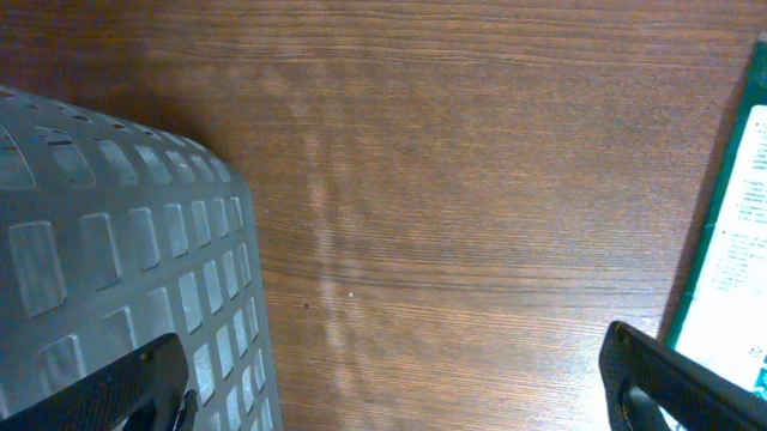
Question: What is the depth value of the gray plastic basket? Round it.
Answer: 0.15 m

